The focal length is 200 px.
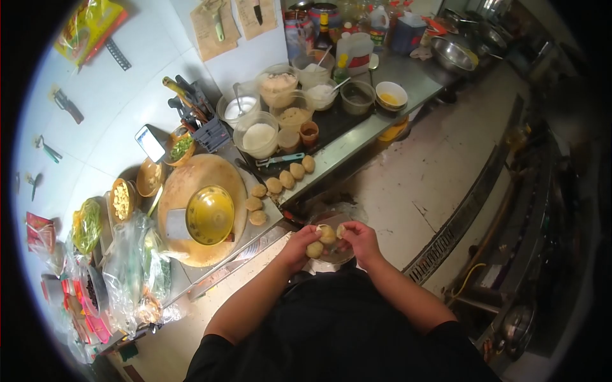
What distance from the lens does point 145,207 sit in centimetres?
64.5

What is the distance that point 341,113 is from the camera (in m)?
0.739

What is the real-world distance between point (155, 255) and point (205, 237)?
25.6 cm

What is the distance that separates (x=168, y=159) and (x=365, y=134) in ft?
2.716

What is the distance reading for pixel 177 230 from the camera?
1.978 feet

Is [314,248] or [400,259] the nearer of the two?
[314,248]

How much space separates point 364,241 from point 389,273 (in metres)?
0.098

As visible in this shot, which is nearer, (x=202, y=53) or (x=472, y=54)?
(x=202, y=53)

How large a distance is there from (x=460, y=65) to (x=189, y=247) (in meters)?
1.745

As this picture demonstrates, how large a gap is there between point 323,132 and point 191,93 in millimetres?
530

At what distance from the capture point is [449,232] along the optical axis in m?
1.404

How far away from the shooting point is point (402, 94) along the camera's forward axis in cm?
72.4

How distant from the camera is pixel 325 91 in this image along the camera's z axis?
2.356 ft

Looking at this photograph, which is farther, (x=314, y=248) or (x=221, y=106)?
(x=221, y=106)

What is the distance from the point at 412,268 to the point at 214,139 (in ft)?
5.171

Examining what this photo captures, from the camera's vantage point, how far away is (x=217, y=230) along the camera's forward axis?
23.06 inches

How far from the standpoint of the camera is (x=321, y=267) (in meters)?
1.345

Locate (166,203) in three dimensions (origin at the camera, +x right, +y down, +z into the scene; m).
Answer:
(-0.615, 0.058, 0.632)

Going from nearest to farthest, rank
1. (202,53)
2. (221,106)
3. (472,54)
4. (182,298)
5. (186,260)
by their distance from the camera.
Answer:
1. (202,53)
2. (186,260)
3. (221,106)
4. (182,298)
5. (472,54)

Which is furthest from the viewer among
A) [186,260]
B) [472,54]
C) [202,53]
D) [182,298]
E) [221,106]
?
[472,54]

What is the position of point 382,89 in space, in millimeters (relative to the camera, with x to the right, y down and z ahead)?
(284, -434, 733)

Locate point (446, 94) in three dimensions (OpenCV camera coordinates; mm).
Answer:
(1114, -816, 1247)

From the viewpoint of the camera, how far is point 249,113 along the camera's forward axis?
0.662 meters
